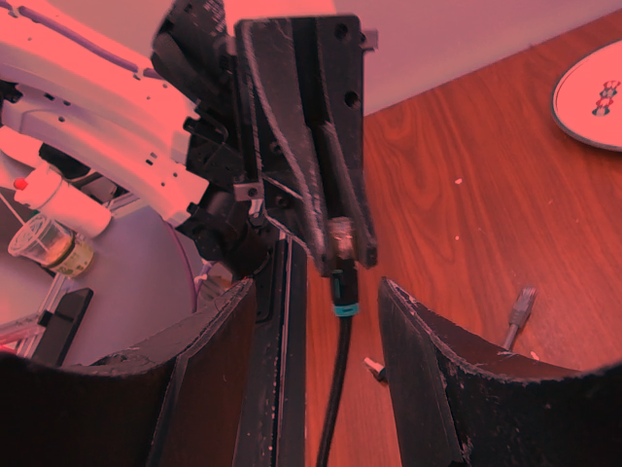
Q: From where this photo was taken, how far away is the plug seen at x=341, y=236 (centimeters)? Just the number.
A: 15.8
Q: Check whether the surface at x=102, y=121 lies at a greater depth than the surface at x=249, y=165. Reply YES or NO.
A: YES.
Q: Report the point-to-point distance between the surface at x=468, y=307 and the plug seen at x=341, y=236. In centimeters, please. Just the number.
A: 27.6
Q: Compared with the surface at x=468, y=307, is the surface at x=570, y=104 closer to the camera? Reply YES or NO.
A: NO.
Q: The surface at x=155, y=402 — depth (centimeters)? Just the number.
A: 5.8
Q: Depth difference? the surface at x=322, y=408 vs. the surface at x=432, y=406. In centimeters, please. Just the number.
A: 31.7
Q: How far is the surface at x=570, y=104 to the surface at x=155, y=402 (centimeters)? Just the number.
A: 55.0
